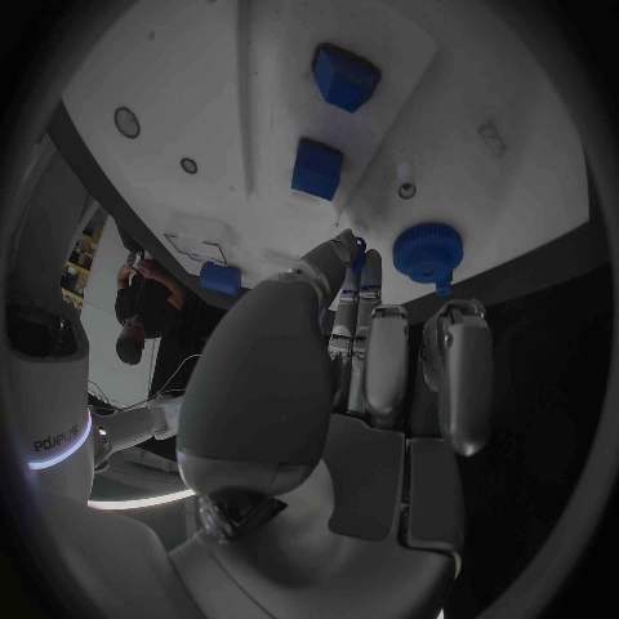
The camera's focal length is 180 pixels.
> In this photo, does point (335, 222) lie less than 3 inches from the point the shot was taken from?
no
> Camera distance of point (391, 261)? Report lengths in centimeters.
Point (391, 261) sits about 16.5 centimeters away.
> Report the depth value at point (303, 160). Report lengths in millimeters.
Roughly 68 millimeters.
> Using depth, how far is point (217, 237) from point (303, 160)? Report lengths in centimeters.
They're about 12.2 centimeters apart.
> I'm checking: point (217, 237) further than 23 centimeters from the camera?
no
